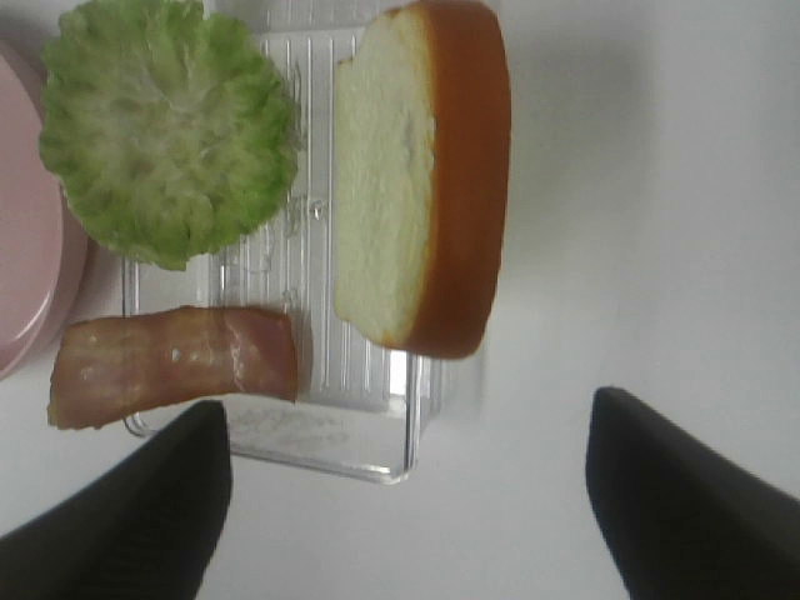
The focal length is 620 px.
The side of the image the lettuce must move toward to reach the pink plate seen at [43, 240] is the left.
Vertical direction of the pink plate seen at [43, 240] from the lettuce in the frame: down
